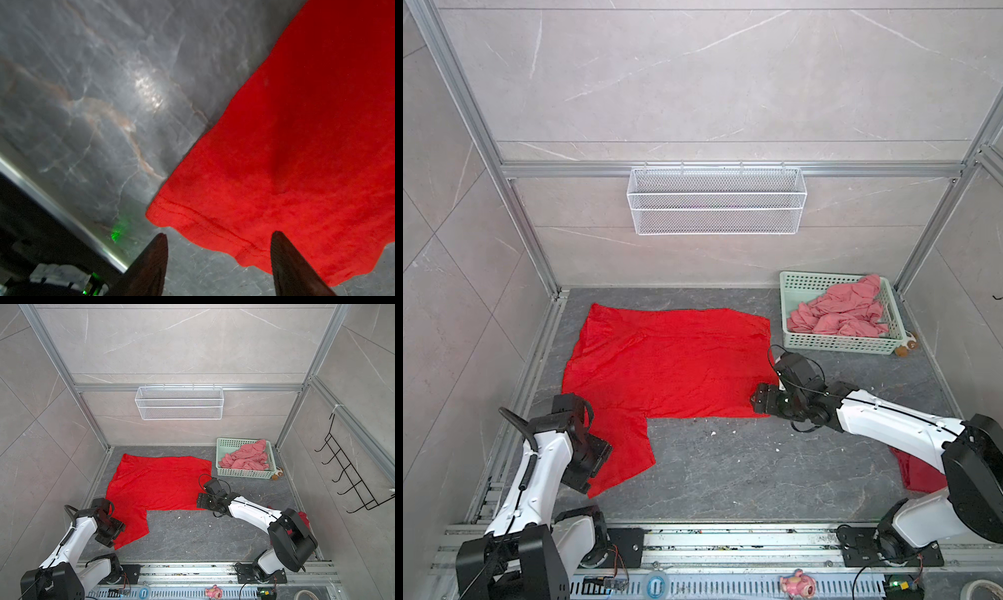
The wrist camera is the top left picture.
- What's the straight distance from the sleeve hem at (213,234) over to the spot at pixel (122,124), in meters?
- The 3D distance between the sleeve hem at (213,234) and the spot at pixel (122,124) comes to 0.10 meters.
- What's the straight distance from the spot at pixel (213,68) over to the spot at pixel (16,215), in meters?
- The 3D distance between the spot at pixel (213,68) and the spot at pixel (16,215) comes to 0.15 meters.
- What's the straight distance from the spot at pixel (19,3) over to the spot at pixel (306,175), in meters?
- The 3D distance between the spot at pixel (19,3) and the spot at pixel (306,175) comes to 0.16 meters.
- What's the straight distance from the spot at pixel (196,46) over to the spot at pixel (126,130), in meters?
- The 3D distance between the spot at pixel (196,46) and the spot at pixel (126,130) comes to 0.05 meters.
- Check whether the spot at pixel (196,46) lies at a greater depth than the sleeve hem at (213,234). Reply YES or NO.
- NO
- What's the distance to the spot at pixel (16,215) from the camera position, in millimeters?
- The range from the camera to the spot at pixel (16,215) is 128 millimeters.
